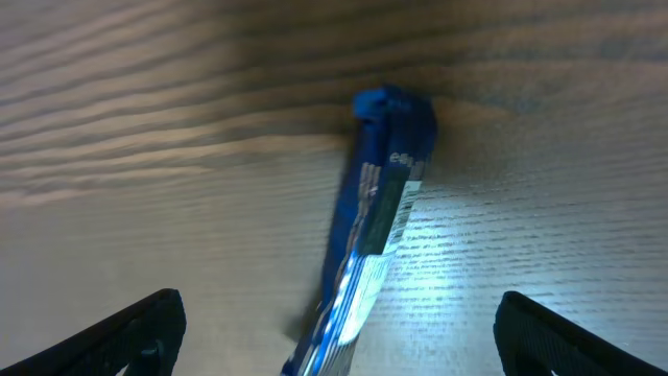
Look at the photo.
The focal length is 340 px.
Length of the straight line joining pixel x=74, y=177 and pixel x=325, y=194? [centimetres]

14.8 cm

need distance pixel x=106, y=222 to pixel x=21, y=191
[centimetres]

6.2 cm

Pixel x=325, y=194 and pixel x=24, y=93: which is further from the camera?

Pixel x=24, y=93

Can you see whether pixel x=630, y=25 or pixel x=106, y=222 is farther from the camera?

Pixel x=106, y=222

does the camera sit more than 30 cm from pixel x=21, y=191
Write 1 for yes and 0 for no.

0

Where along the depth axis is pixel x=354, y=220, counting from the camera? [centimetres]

13.2 cm

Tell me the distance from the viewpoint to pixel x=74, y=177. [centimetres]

19.1 cm

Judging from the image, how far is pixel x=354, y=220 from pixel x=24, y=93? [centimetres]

19.6 cm

